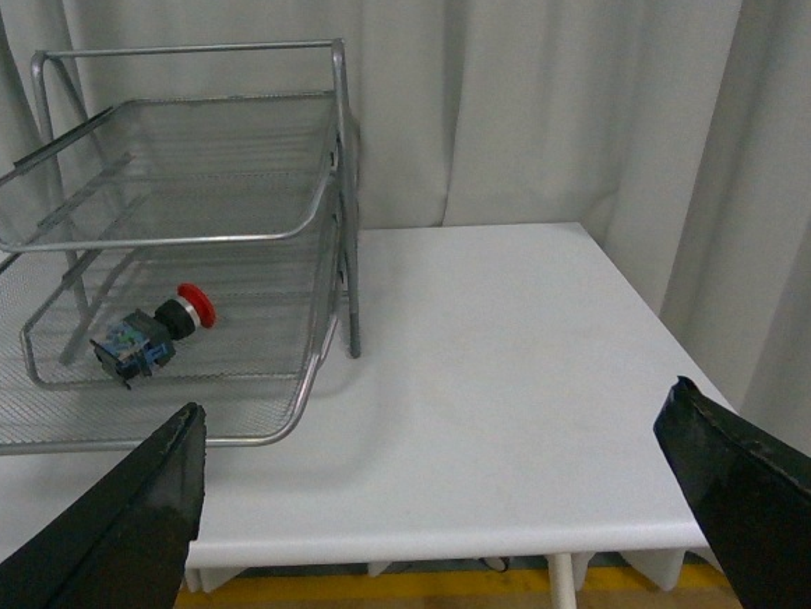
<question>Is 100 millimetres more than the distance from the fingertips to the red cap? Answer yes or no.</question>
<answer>no</answer>
